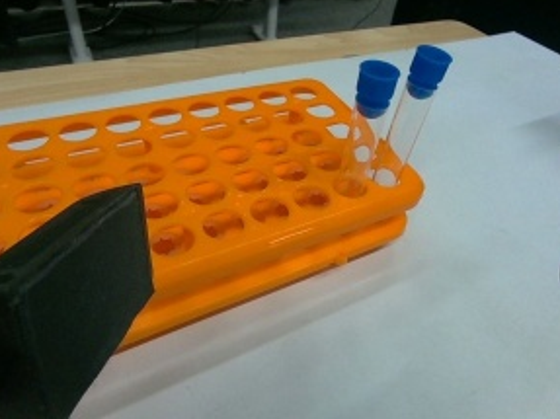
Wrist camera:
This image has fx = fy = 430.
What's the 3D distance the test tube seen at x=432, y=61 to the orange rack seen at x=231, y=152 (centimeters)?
Just about 11.2 cm.

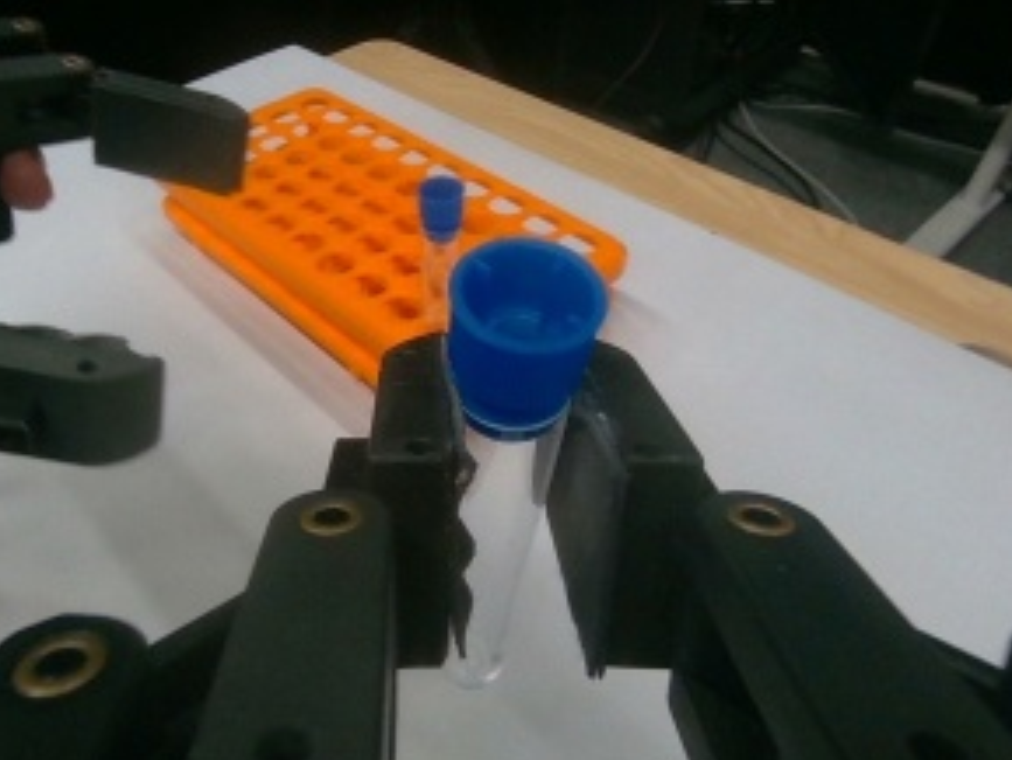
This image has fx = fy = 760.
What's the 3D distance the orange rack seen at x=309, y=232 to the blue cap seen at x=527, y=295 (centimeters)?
Just about 30.7 cm.

